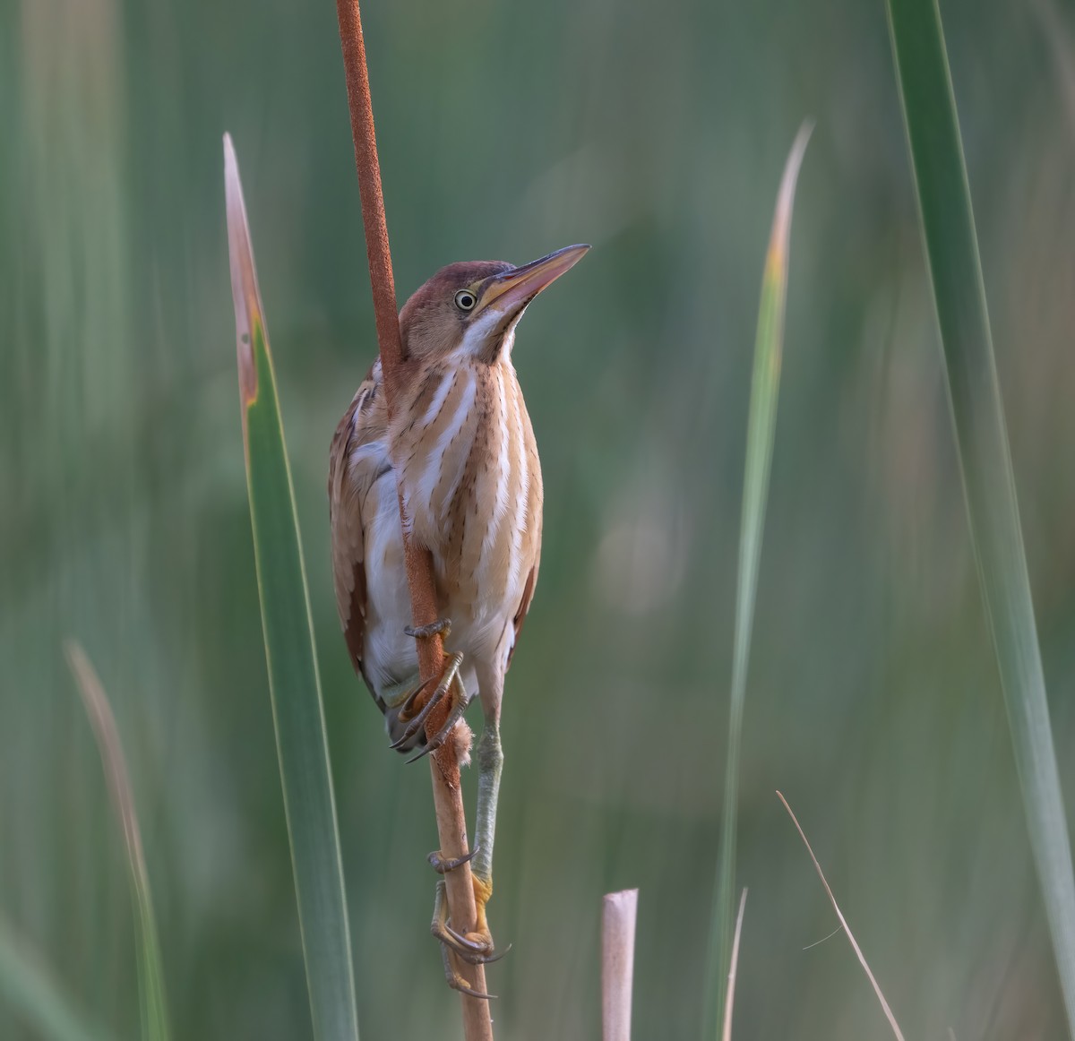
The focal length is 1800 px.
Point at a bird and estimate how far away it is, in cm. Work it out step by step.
Position in the image: (451, 519)
Opposite edges: (446, 976), (451, 266)
Size in pixels = √((451 - 446)² + (976 - 266)²) = 710 px
Physical size ≈ 26.5 cm
Depth = focal length × physical size / size in pixels = 1800 × 26.5 / 710 = 67.2 cm
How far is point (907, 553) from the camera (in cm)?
75.7
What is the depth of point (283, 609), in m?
0.513
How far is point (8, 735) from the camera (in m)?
0.725
